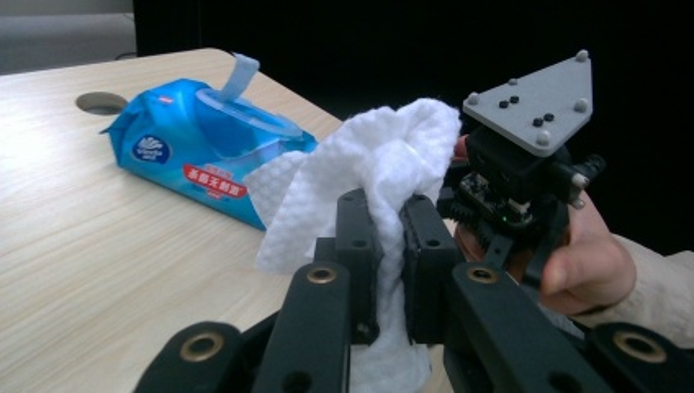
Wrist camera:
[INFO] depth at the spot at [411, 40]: 83.4 centimetres
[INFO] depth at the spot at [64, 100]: 37.8 centimetres
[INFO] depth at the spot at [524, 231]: 19.2 centimetres
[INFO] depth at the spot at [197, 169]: 31.5 centimetres
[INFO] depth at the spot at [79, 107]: 39.3 centimetres
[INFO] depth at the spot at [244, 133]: 30.4 centimetres
